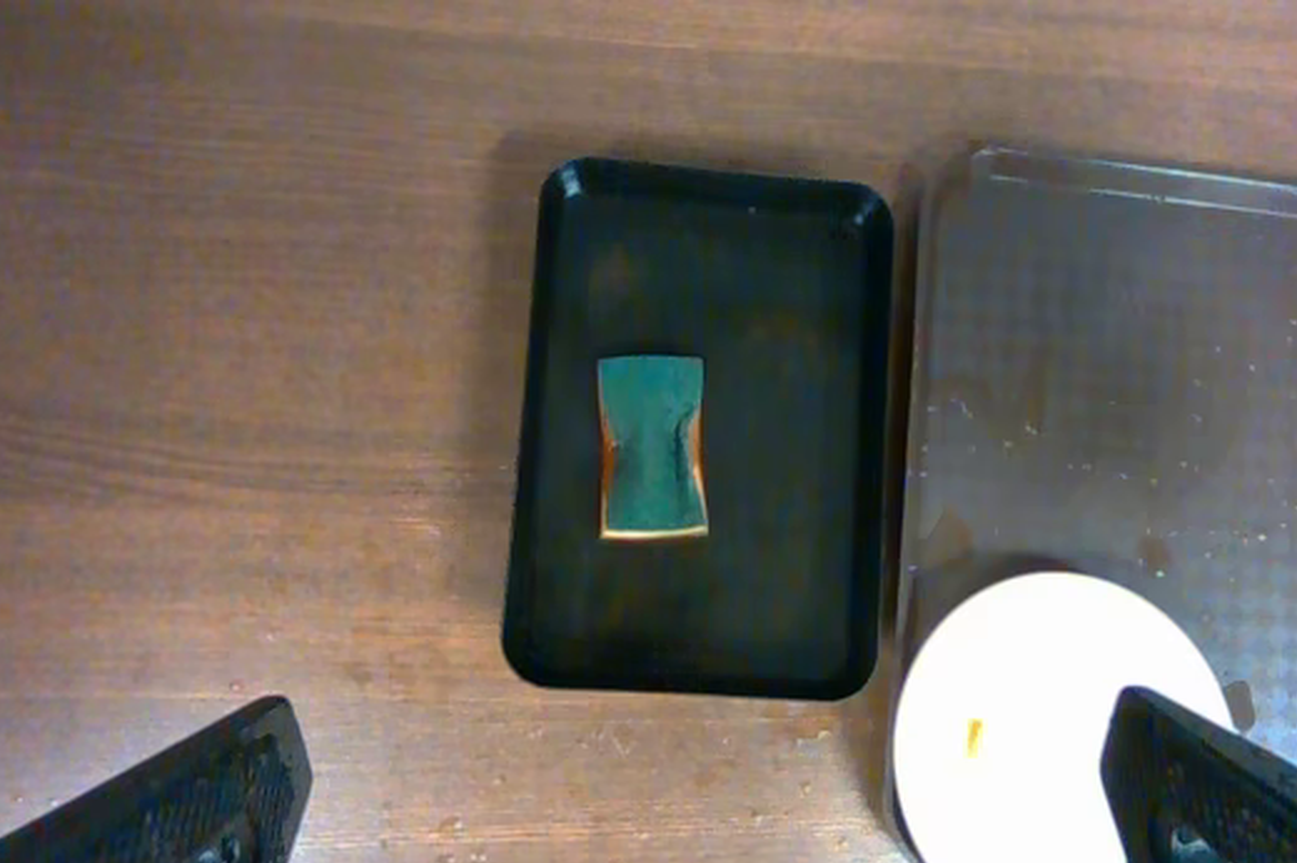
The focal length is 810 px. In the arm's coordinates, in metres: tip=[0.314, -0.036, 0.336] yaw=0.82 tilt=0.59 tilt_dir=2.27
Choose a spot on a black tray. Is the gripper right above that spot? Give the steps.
Black tray: pixel (717, 265)
Going straight down, the gripper lands at: (655, 595)
Error right in the image: about 0.030 m
Error up in the image: about 0.186 m
Image right, in the arm's axes = (cos(yaw), sin(yaw)) = (cos(0.82), sin(0.82)) = (0.682, 0.731)
Image up, in the arm's axes = (-sin(yaw), cos(yaw)) = (-0.731, 0.682)
Move = error right * image right + error up * image up = 0.030 * (0.682, 0.731) + 0.186 * (-0.731, 0.682) = (-0.116, 0.149) m
New position = tip + move = (0.314, -0.036) + (-0.116, 0.149) = (0.198, 0.113) m
Length of the move = sqrt((-0.116)^2 + 0.149^2) = 0.189 m
Lined up (within 0.02 m)? 0.189 >= 0.02, so no
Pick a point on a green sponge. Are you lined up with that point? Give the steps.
Green sponge: pixel (649, 385)
Going straight down, the gripper lands at: (655, 595)
Error right in the image: about -0.005 m
Error up in the image: about 0.110 m
Image right, in the arm's axes = (cos(yaw), sin(yaw)) = (cos(0.82), sin(0.82)) = (0.682, 0.731)
Image up, in the arm's axes = (-sin(yaw), cos(yaw)) = (-0.731, 0.682)
Move = error right * image right + error up * image up = -0.005 * (0.682, 0.731) + 0.110 * (-0.731, 0.682) = (-0.084, 0.071) m
New position = tip + move = (0.314, -0.036) + (-0.084, 0.071) = (0.230, 0.035) m
Length of the move = sqrt((-0.084)^2 + 0.071^2) = 0.110 m
Lined up (within 0.02 m)? 0.110 >= 0.02, so no
